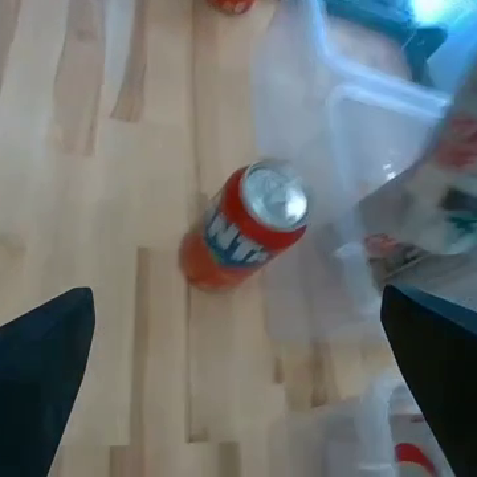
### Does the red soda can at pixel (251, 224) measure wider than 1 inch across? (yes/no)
yes

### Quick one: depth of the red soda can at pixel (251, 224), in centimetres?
Estimated at 27.9 centimetres.

